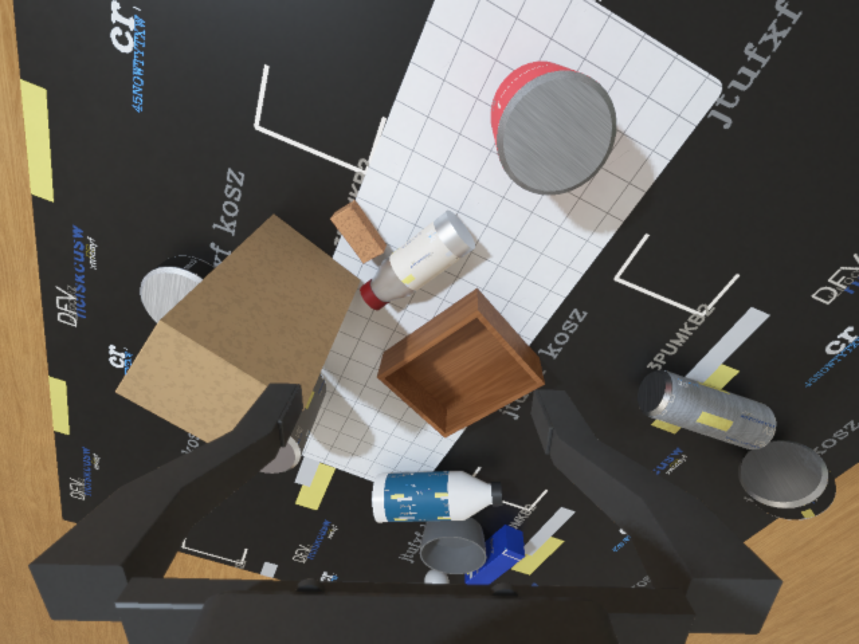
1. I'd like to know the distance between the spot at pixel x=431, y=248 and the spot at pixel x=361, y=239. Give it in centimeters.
7.0 cm.
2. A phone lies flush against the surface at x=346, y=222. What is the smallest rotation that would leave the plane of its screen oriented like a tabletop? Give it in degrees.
0°.
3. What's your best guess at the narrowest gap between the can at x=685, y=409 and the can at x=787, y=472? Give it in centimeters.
4.9 cm.
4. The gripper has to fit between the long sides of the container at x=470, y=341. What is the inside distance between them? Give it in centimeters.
10.3 cm.
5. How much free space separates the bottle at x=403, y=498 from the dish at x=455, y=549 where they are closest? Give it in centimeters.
4.8 cm.
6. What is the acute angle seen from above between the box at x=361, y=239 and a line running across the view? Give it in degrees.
58°.
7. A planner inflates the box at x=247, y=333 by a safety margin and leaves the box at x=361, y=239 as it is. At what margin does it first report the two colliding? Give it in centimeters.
2.6 cm.
